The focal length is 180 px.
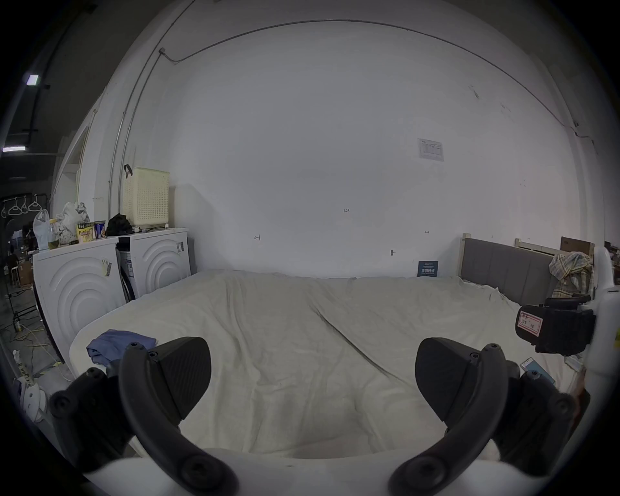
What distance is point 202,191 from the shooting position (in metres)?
1.332

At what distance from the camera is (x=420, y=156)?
3.586 feet

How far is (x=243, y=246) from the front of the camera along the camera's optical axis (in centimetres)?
134.9

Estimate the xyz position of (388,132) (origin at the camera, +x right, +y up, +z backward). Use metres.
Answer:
(0.568, 0.845, -1.096)

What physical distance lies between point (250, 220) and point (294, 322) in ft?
2.980

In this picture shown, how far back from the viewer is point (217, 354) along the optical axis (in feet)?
1.439

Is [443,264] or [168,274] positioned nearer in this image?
[168,274]

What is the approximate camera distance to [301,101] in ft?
3.715

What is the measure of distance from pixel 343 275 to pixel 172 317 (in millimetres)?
1063

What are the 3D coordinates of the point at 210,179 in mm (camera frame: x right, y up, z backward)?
(-829, 571, -1309)

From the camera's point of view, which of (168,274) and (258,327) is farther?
(168,274)

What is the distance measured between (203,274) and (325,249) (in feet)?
2.914

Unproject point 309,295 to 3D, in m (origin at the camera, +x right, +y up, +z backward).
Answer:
(-0.006, -0.236, -0.906)

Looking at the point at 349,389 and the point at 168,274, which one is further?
the point at 168,274

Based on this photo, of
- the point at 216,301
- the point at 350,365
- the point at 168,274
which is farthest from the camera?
the point at 168,274

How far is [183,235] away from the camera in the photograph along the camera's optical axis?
1.216 m

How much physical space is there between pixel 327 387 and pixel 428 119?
1.750 metres

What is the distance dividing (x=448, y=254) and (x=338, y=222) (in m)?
0.908

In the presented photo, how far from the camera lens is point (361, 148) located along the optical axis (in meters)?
1.142

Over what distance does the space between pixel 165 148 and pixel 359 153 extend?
1872 millimetres

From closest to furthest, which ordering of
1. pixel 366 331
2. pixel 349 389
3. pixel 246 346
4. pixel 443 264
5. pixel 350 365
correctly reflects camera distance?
pixel 349 389 < pixel 350 365 < pixel 246 346 < pixel 366 331 < pixel 443 264

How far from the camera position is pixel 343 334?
1.879ft

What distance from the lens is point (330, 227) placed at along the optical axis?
125.0 cm
